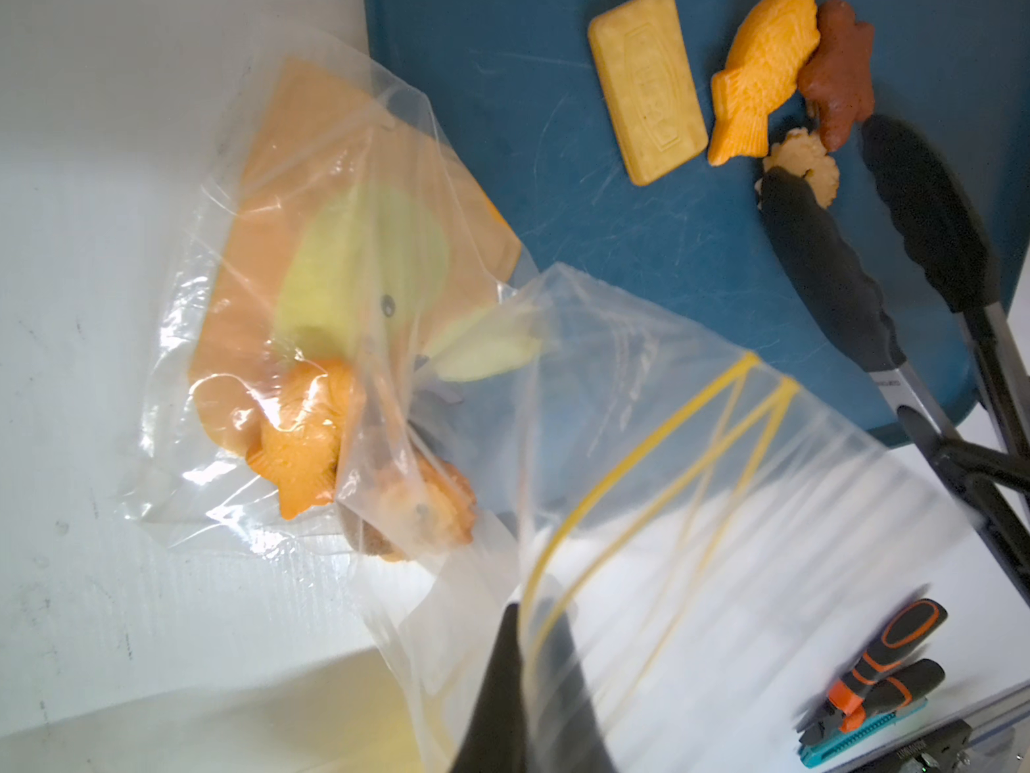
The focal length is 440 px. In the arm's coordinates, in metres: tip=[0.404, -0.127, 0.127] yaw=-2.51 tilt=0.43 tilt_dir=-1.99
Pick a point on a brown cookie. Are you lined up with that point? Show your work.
Brown cookie: pixel (837, 89)
Going straight down, the gripper lands at: (444, 439)
Gap right in the image ~ 0.168 m
Gap up in the image ~ 0.135 m
Image right, in the arm's axes = (cos(yaw), sin(yaw)) = (cos(-2.51), sin(-2.51)) = (-0.807, -0.590)
Image up, in the arm's axes = (-sin(yaw), cos(yaw)) = (0.590, -0.807)
Move = gap right * image right + gap up * image up = 0.168 * (-0.807, -0.590) + 0.135 * (0.590, -0.807) = (-0.056, -0.208) m
New position = tip + move = (0.404, -0.127) + (-0.056, -0.208) = (0.348, -0.335) m
Length of the move = sqrt((-0.056)**2 + (-0.208)**2) = 0.215 m
Lined up (within 0.02 m)? 0.215 >= 0.02, so no
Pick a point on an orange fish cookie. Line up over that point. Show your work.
Orange fish cookie: pixel (775, 39)
Going straight down, the gripper lands at: (444, 439)
Gap right in the image ~ 0.135 m
Gap up in the image ~ 0.149 m
Image right, in the arm's axes = (cos(yaw), sin(yaw)) = (cos(-2.51), sin(-2.51)) = (-0.807, -0.590)
Image up, in the arm's axes = (-sin(yaw), cos(yaw)) = (0.590, -0.807)
Move = gap right * image right + gap up * image up = 0.135 * (-0.807, -0.590) + 0.149 * (0.590, -0.807) = (-0.021, -0.200) m
New position = tip + move = (0.404, -0.127) + (-0.021, -0.200) = (0.383, -0.327) m
Length of the move = sqrt((-0.021)**2 + (-0.200)**2) = 0.201 m
Already lined up (within 0.02 m)? 0.201 >= 0.02, so no
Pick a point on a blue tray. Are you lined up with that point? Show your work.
Blue tray: pixel (977, 47)
Going straight down, the gripper lands at: (444, 439)
Gap right in the image ~ 0.278 m
Gap up in the image ~ 0.166 m
Image right, in the arm's axes = (cos(yaw), sin(yaw)) = (cos(-2.51), sin(-2.51)) = (-0.807, -0.590)
Image up, in the arm's axes = (-sin(yaw), cos(yaw)) = (0.590, -0.807)
Move = gap right * image right + gap up * image up = 0.278 * (-0.807, -0.590) + 0.166 * (0.590, -0.807) = (-0.126, -0.298) m
New position = tip + move = (0.404, -0.127) + (-0.126, -0.298) = (0.278, -0.425) m
Length of the move = sqrt((-0.126)**2 + (-0.298)**2) = 0.324 m
Lined up (within 0.02 m)? 0.324 >= 0.02, so no
